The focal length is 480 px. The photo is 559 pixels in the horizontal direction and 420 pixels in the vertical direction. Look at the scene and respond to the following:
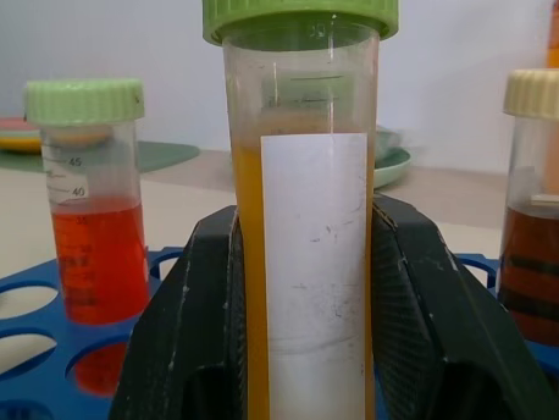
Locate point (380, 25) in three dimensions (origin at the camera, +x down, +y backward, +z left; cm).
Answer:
(-3.1, -8.0, -1.7)

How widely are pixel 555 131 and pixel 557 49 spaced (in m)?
0.336

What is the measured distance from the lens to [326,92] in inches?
3.07

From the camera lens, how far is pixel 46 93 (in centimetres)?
13.4

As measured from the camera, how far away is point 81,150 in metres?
0.139

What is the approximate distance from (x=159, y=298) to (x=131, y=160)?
0.090 m

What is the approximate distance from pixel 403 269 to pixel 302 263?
17 mm

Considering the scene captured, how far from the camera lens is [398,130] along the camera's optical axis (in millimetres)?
559

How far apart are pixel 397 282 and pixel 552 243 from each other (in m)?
0.087

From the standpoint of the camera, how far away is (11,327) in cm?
15.2

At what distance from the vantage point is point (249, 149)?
8.3 cm

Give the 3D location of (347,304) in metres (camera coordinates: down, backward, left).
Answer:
(0.016, -0.084, -0.012)

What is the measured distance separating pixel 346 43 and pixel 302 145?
0.018 metres

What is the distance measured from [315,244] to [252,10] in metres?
0.039

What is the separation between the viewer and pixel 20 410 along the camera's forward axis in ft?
0.387

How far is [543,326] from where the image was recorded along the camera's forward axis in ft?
0.473

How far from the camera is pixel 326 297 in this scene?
0.082m

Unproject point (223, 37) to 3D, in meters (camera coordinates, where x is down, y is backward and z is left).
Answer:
(-0.030, -0.082, 0.010)

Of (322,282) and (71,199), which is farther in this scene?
(71,199)

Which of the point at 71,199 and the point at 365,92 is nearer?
the point at 365,92

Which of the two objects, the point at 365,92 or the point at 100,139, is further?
the point at 100,139
